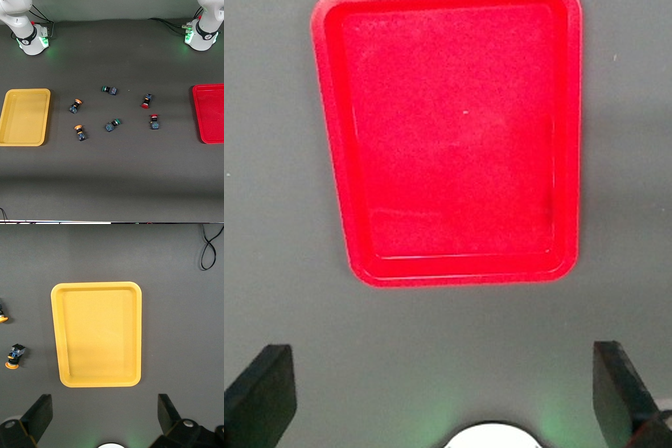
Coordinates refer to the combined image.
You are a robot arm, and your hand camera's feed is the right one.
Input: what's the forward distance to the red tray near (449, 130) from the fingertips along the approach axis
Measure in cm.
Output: ~40.8 centimetres
